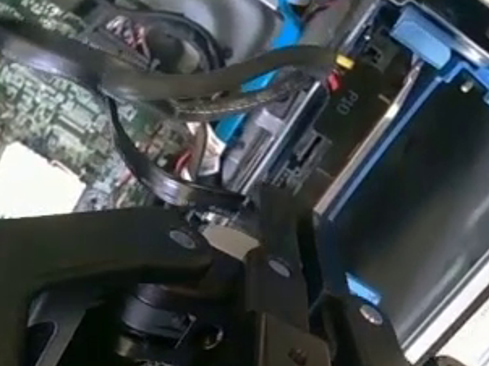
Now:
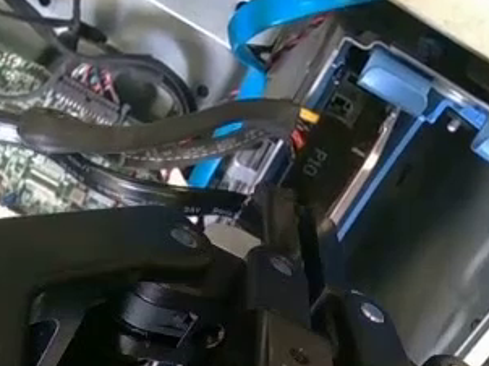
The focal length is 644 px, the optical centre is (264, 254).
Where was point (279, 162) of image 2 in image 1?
[309, 108]
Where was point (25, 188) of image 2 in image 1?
[52, 134]
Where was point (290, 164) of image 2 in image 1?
[324, 105]
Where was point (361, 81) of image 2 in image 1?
[394, 33]
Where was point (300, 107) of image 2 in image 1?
[337, 54]
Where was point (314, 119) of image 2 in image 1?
[349, 64]
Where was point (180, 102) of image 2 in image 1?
[208, 59]
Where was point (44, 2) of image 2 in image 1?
out of view
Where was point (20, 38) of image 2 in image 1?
out of view
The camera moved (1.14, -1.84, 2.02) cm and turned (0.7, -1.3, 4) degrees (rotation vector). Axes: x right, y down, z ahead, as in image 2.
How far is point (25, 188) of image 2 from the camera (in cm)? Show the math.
Match in image 1: (52, 134)
Lens distortion: small
Corrected for the turn = (52, 134) rotated by (-0.7, 1.3, -4) degrees = (61, 157)
Shift in x = 61 − 25 = 36 px
Pixels from centre = 61 − 264 = -203 px
Depth = (focal length × move right − pixels from centre × move ahead) / shift = (644 × 1.14 − (-203) × 2.02) / 36 = (734.16 − (-410.06)) / 36 = 1144.22 / 36 = 31.8 cm
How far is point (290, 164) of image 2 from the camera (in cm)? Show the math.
Match in image 1: (324, 105)
Lens distortion: small
Corrected for the turn = (324, 105) rotated by (-0.7, 1.3, -4) degrees = (328, 109)
Shift in y = 109 − 164 = -55 px
Pixels from centre = 109 − 254 = -145 px
Depth = (focal length × move down − pixels from centre × move ahead) / shift = (644 × (-1.84) − (-145) × 2.02) / (-55) = (-1184.96 − (-292.9)) / (-55) = -892.06 / (-55) = 16.2 cm
